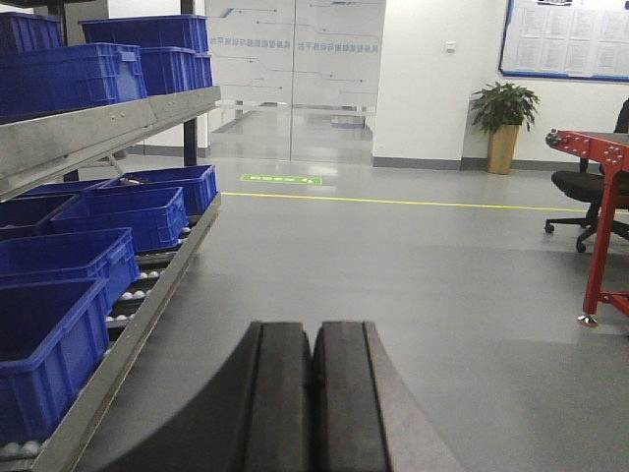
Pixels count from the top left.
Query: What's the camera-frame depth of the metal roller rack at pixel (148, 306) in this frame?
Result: 1371 mm
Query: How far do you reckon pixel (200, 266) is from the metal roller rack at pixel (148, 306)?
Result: 1125 mm
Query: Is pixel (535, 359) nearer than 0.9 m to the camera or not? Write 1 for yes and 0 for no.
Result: 0
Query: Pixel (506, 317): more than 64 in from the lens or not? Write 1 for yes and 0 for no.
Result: 1
